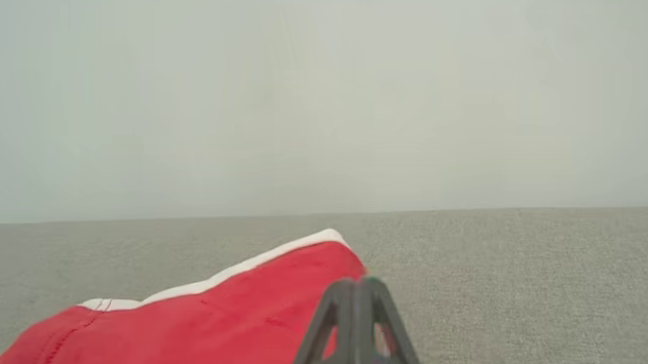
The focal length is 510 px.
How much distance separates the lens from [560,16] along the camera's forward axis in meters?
0.49

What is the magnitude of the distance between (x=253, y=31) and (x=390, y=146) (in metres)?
0.18

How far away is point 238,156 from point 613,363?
19.00 inches

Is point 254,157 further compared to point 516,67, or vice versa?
point 254,157

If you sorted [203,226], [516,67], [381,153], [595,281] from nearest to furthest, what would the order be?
1. [595,281]
2. [203,226]
3. [516,67]
4. [381,153]

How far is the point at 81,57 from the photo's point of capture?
63.6 cm

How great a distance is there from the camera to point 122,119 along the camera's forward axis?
64.8cm

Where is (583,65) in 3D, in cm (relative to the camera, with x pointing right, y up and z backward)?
(24.9, 11.3, -49.0)

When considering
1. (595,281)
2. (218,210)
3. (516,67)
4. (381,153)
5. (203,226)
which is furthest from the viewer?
(218,210)

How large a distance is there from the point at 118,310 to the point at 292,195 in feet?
1.23

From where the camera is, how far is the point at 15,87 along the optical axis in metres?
0.68

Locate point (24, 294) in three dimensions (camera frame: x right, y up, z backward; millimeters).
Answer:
(-215, -81, -373)

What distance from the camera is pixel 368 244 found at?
37.0cm

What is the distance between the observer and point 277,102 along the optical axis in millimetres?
588

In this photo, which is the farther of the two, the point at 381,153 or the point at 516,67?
the point at 381,153

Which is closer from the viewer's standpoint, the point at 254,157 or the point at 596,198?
the point at 596,198

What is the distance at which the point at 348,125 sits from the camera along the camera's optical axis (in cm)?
57.4

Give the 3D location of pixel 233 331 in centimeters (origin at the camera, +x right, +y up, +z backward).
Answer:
(-3.8, -6.2, -21.0)

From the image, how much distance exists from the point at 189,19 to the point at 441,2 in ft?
0.86

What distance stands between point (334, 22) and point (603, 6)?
0.25m

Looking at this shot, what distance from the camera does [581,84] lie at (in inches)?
19.54

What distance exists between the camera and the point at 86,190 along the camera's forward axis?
0.70 m

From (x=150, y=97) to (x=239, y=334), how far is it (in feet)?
1.57
